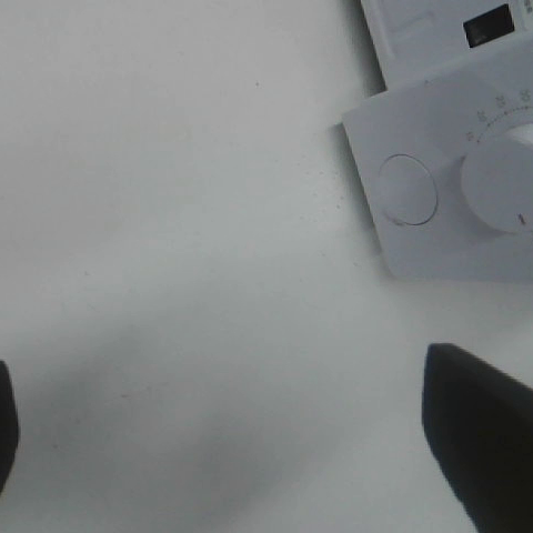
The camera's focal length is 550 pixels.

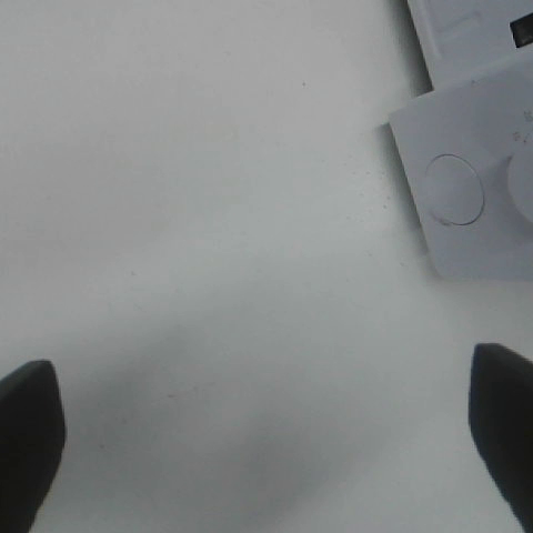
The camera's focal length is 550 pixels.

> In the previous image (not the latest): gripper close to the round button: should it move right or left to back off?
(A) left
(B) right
(A)
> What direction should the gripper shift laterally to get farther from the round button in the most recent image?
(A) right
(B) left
(B)
